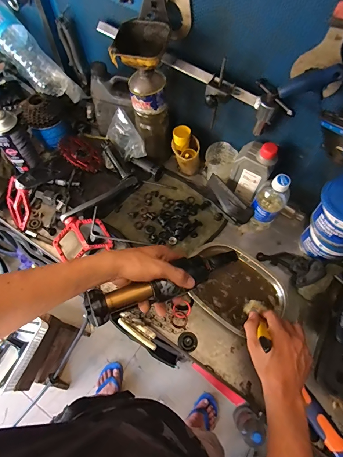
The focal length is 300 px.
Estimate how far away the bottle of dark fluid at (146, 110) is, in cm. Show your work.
Edges: (146, 69), (153, 160)
Actual size ≈ 20.6 cm
Size in pixels = sqrt((153 - 146)^2 + (160 - 69)^2) = 91 px
Distance = focal length * actual size / size in pixels = 300 * 20.6 / 91 = 67.9 cm
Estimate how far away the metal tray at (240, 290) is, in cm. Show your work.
Edges: (199, 248), (282, 315)
Actual size ≈ 22.5 cm
Size in pixels = sqrt((282 - 199)^2 + (315 - 248)^2) = 107 px
Distance = focal length * actual size / size in pixels = 300 * 22.5 / 107 = 63.1 cm
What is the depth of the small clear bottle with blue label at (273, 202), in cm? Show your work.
Edges: (290, 177), (250, 223)
Actual size ≈ 13.1 cm
Size in pixels = sqrt((290 - 250)^2 + (223 - 177)^2) = 61 px
Distance = focal length * actual size / size in pixels = 300 * 13.1 / 61 = 64.4 cm
